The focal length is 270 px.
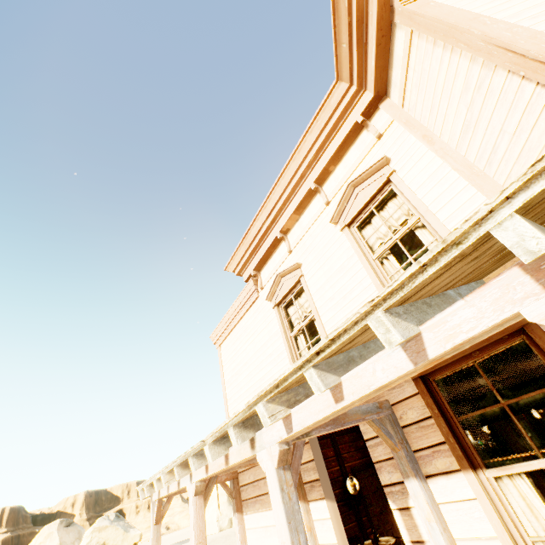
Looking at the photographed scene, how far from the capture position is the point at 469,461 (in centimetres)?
288

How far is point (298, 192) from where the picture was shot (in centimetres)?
593

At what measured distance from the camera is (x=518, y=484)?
2.72 meters

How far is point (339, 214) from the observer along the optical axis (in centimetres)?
497

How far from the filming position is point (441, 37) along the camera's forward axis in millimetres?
3025

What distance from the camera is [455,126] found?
332cm

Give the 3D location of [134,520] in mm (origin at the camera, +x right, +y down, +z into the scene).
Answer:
(-40022, 71793, 78812)

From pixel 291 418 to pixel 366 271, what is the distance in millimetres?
2691

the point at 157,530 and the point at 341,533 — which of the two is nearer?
the point at 341,533

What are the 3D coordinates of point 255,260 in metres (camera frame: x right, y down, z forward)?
(-0.46, -0.33, 7.20)

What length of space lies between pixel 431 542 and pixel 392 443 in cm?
93

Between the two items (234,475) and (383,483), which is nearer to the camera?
(383,483)

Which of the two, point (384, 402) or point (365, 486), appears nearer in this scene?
point (384, 402)

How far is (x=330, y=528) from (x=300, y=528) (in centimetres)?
275

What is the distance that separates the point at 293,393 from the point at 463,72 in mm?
3797

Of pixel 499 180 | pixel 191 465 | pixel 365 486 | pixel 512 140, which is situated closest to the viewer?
pixel 512 140

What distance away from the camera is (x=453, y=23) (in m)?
2.82

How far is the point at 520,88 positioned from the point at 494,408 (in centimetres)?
308

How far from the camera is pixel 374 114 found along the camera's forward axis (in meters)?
4.70

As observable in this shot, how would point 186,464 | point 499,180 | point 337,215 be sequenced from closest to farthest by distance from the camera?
point 499,180 < point 186,464 < point 337,215

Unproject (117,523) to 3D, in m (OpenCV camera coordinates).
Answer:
(-17.41, 28.26, 30.70)

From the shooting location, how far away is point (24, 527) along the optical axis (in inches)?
2788

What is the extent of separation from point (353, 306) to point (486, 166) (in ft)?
8.18
